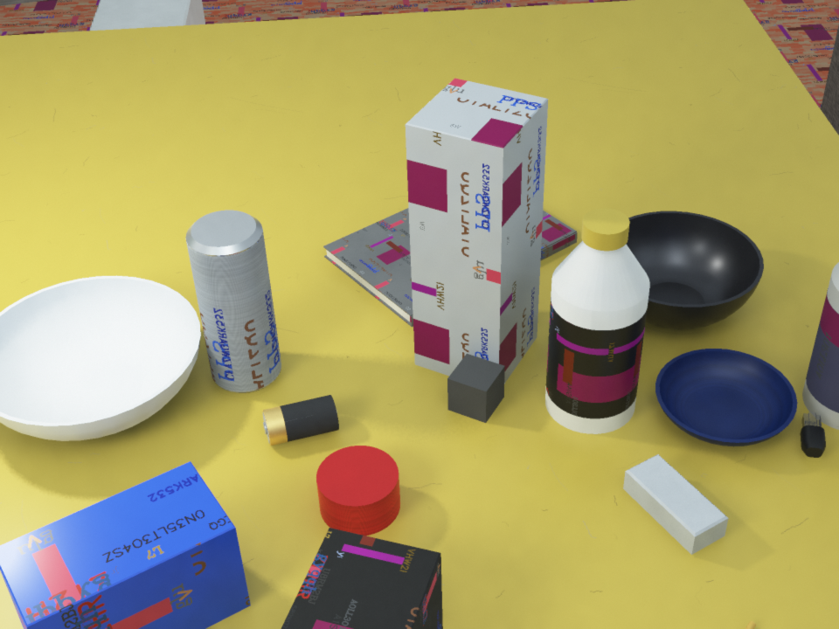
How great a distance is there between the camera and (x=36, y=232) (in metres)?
1.033

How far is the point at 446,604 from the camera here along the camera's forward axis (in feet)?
2.312

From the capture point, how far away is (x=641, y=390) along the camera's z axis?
2.785 ft

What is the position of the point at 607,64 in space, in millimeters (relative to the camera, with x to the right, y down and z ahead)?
(206, -275, 1259)

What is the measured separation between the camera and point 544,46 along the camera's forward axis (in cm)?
129.6

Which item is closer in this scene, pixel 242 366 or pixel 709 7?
pixel 242 366

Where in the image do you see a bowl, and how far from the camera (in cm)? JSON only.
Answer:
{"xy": [725, 397], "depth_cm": 83.5}

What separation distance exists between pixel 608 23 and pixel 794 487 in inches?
28.75

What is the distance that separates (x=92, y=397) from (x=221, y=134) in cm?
39.4

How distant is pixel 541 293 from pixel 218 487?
315 millimetres

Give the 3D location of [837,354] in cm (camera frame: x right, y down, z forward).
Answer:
(28.4, 2.7, 78.0)

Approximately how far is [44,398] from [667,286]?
49.7cm

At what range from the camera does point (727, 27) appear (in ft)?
4.336

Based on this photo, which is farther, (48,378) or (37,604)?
(48,378)

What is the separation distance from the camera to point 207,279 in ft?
2.595

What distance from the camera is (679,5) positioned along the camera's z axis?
137.2 centimetres

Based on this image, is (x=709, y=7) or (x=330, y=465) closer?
(x=330, y=465)

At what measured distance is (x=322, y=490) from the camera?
0.741 m

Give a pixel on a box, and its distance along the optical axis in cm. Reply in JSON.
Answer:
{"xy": [131, 562], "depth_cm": 64.3}
